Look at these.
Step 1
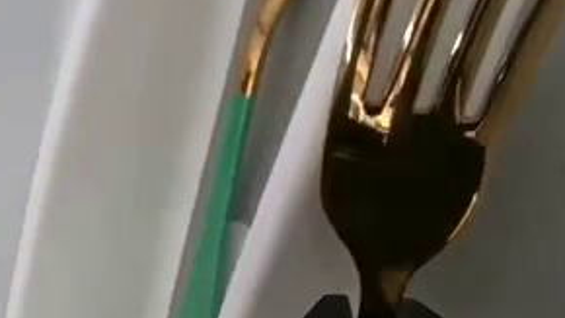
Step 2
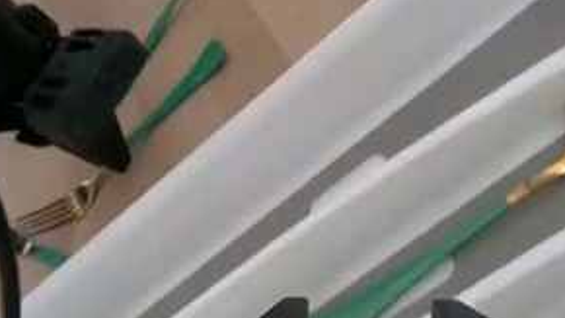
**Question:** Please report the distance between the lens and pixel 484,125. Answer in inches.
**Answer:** 9.5

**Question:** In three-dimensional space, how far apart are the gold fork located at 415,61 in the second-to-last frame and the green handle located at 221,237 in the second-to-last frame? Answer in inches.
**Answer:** 2.8

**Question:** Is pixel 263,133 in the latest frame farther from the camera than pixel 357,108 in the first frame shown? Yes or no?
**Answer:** Yes.

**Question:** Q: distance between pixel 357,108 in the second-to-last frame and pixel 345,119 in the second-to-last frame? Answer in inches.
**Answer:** 0.1

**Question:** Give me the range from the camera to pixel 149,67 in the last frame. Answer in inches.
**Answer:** 16.4

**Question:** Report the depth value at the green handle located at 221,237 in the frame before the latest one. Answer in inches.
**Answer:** 5.8

